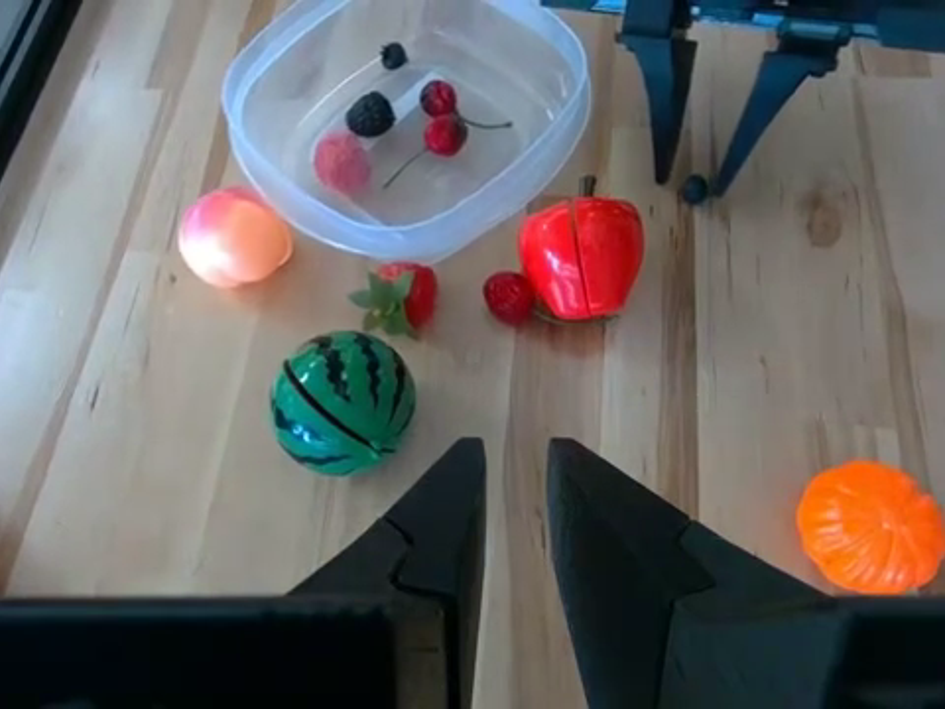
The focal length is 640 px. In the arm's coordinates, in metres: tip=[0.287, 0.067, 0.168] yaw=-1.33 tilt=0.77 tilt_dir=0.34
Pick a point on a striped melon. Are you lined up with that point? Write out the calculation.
Striped melon: pixel (343, 402)
Going straight down, the gripper lands at: (535, 574)
Offset right in the image: about -0.072 m
Offset up in the image: about 0.060 m
Image right, in the arm's axes = (cos(yaw), sin(yaw)) = (cos(-1.33), sin(-1.33)) = (0.238, -0.971)
Image up, in the arm's axes = (-sin(yaw), cos(yaw)) = (0.971, 0.238)
Move = offset right * image right + offset up * image up = -0.072 * (0.238, -0.971) + 0.060 * (0.971, 0.238) = (0.041, 0.084) m
New position = tip + move = (0.287, 0.067) + (0.041, 0.084) = (0.328, 0.151) m
Length of the move = sqrt(0.041^2 + 0.084^2) = 0.093 m
Lined up (within 0.02 m)? 0.093 >= 0.02, so no
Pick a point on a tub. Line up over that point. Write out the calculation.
Tub: pixel (408, 119)
Going straight down, the gripper lands at: (535, 574)
Offset right in the image: about -0.063 m
Offset up in the image: about 0.252 m
Image right, in the arm's axes = (cos(yaw), sin(yaw)) = (cos(-1.33), sin(-1.33)) = (0.238, -0.971)
Image up, in the arm's axes = (-sin(yaw), cos(yaw)) = (0.971, 0.238)
Move = offset right * image right + offset up * image up = -0.063 * (0.238, -0.971) + 0.252 * (0.971, 0.238) = (0.230, 0.121) m
New position = tip + move = (0.287, 0.067) + (0.230, 0.121) = (0.517, 0.188) m
Length of the move = sqrt(0.230^2 + 0.121^2) = 0.260 m
Lined up already (within 0.02 m)? 0.260 >= 0.02, so no
